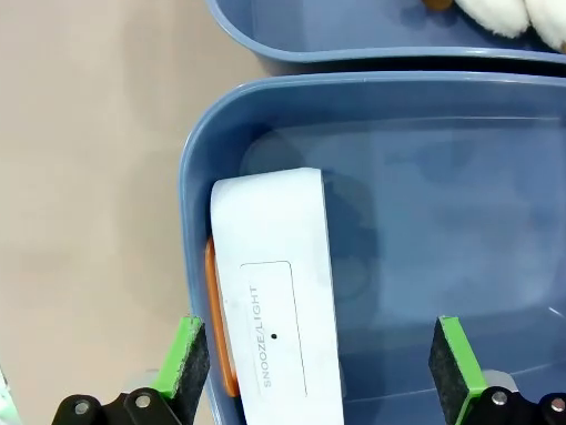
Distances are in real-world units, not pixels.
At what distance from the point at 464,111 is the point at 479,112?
0.012m

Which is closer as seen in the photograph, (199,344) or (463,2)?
(199,344)

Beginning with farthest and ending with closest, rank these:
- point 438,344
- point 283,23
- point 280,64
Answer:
point 283,23
point 280,64
point 438,344

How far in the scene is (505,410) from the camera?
80 mm

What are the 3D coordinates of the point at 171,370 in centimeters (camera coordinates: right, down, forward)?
(-3.3, 4.5, 10.8)

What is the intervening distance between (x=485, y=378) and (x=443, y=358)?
0.020m

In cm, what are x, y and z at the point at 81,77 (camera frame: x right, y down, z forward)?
(-14.0, -9.4, 24.5)

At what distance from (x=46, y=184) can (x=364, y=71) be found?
228 mm

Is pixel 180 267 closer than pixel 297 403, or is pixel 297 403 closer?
pixel 297 403

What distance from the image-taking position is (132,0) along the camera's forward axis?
237 mm

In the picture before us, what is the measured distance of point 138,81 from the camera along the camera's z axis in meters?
0.243

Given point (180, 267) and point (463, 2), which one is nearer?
point (463, 2)

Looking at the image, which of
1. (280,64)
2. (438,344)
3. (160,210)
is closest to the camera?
(438,344)

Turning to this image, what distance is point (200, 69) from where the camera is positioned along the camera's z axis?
0.788 ft

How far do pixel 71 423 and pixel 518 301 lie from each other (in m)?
0.263

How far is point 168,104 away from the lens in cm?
24.4

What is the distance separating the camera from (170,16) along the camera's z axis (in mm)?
237

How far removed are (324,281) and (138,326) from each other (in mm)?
161

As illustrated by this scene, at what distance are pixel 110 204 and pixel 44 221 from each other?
59 mm

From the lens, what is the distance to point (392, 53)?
139mm

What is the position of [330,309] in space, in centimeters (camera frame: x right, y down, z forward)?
(2.0, 4.1, 16.7)

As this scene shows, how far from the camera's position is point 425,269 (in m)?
0.237

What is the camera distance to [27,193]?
10.07 inches
